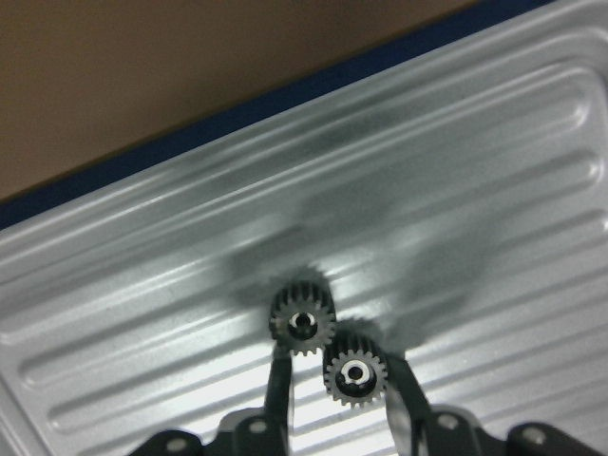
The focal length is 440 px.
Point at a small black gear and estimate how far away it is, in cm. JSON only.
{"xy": [302, 313], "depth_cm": 14.0}
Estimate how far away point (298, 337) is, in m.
0.139
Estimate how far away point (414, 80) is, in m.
0.133
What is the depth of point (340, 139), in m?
0.137
